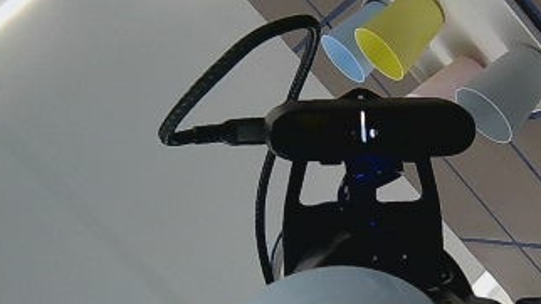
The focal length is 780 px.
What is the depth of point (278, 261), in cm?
44.2
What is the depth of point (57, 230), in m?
2.26
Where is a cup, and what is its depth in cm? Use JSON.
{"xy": [399, 34], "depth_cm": 87.3}
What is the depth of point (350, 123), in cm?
32.8
